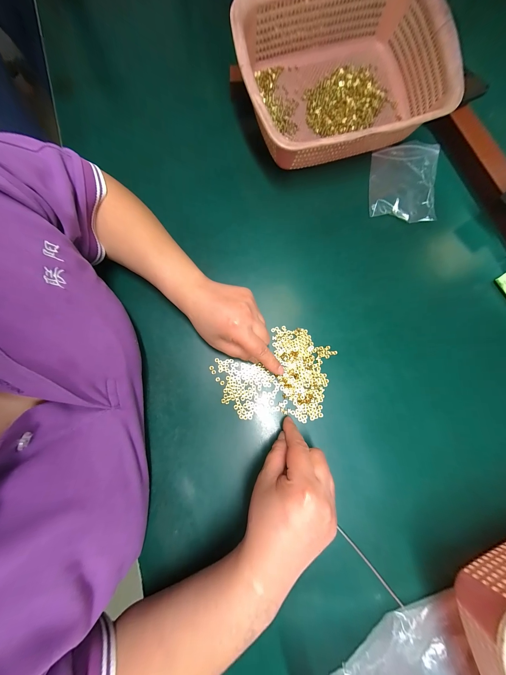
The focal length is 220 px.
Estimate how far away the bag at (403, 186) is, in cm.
34.1
